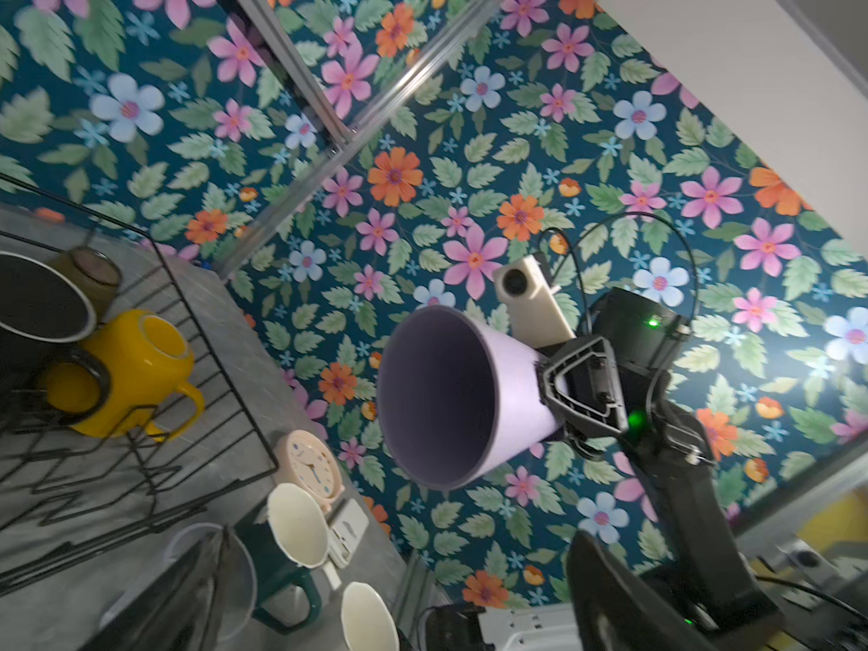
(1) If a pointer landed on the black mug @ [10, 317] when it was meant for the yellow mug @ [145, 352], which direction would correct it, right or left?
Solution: right
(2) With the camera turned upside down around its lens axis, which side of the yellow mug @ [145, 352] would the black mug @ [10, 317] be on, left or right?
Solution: right
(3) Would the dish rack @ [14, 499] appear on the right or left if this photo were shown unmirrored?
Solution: left
